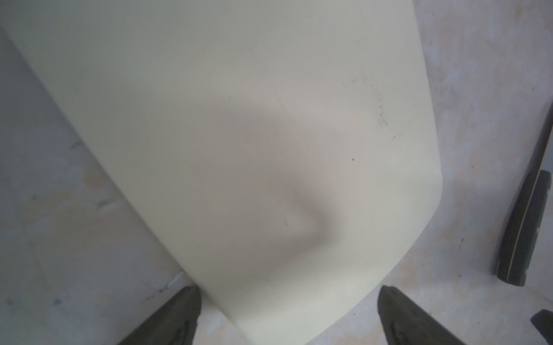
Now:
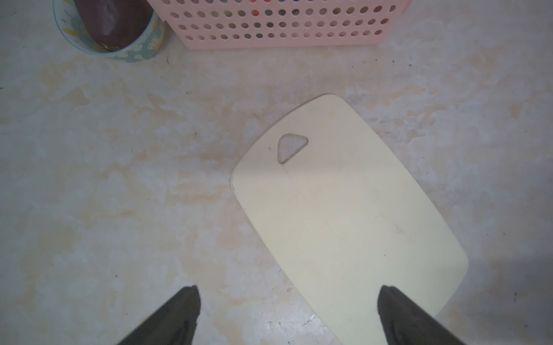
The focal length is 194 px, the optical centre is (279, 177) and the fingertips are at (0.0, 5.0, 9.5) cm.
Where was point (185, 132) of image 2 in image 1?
out of view
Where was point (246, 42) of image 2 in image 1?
out of view
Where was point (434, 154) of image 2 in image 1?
[445, 17]
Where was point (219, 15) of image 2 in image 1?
out of view
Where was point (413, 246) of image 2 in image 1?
[393, 155]
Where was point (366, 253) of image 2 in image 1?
[329, 149]
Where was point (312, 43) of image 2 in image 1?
out of view
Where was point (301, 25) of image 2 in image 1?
out of view
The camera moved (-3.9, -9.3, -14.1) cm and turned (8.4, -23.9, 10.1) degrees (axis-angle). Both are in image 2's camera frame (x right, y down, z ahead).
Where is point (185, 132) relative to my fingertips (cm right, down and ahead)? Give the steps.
Same point in image 1: out of view, so can't triangulate
Depth by eye ≈ 25.2 cm
Right of the camera ≈ -12.3 cm
Down from the camera ≈ -5.5 cm
From the fingertips = (right, down, depth) − fingertips = (-12.3, -5.5, 25.2) − (0.0, 5.0, 9.5) = (-12.3, -10.5, 15.7) cm
Is that point where the fingertips would close? no
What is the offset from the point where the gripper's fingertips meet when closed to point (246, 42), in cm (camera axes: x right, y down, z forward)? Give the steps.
Same point in image 1: out of view, so can't triangulate
Depth by eye ≈ 24.7 cm
Right of the camera ≈ -4.3 cm
Down from the camera ≈ -16.1 cm
From the fingertips = (right, down, depth) − fingertips = (-4.3, -16.1, 24.7) − (0.0, 5.0, 9.5) = (-4.3, -21.1, 15.2) cm
Is that point where the fingertips would close? no
